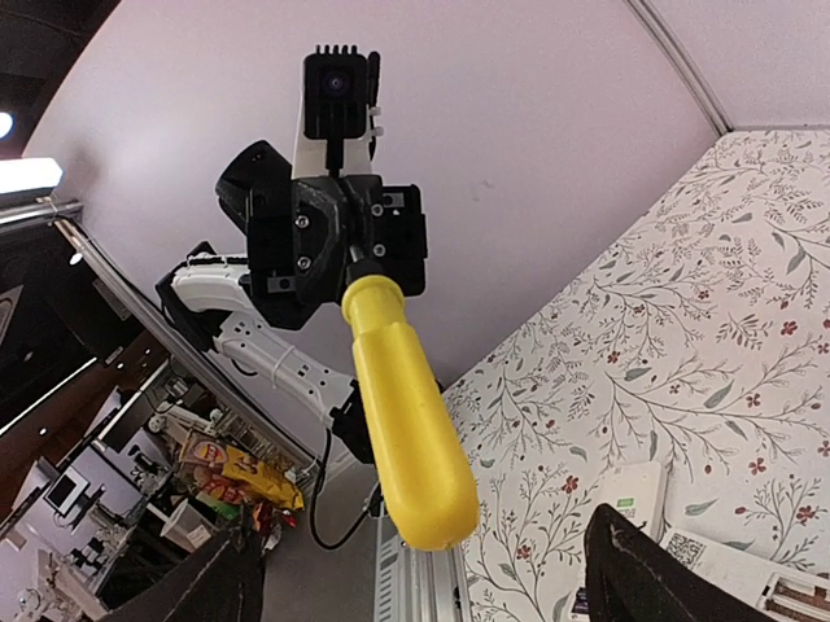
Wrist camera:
The sideways and vertical offset from the gripper's axis to the yellow handle is 0.2 inches left and 1.3 inches up.
Ignoring sideways offset, the white cover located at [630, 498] is ahead of the fingertips along the gripper's pointing direction by 5.6 inches.
To center on the white cover, the arm must translate right.
Measured along the approach axis, the fingertips are short of the yellow handle by 0.3 inches.
